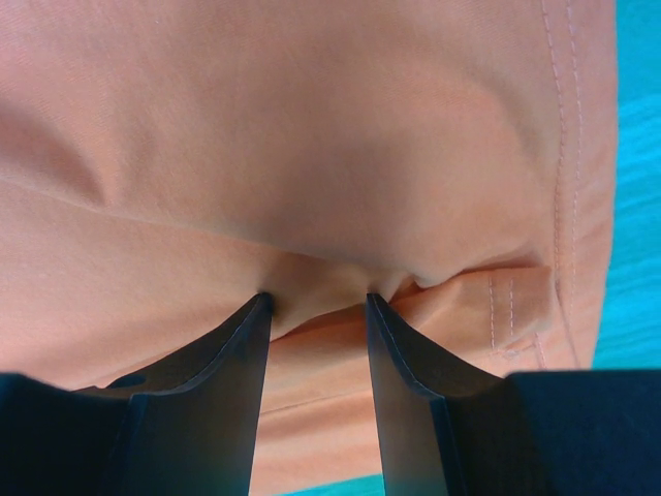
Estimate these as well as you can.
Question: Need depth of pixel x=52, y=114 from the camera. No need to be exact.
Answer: 104 mm

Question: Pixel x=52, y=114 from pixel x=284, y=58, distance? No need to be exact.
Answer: 62 mm

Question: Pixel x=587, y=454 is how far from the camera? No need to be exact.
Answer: 30 mm

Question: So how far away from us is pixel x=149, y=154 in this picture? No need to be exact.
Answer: 110 mm

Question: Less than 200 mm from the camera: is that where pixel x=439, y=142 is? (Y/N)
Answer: Y

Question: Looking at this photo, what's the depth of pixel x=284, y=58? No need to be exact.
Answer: 99 mm

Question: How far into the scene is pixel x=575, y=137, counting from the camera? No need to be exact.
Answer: 118 mm

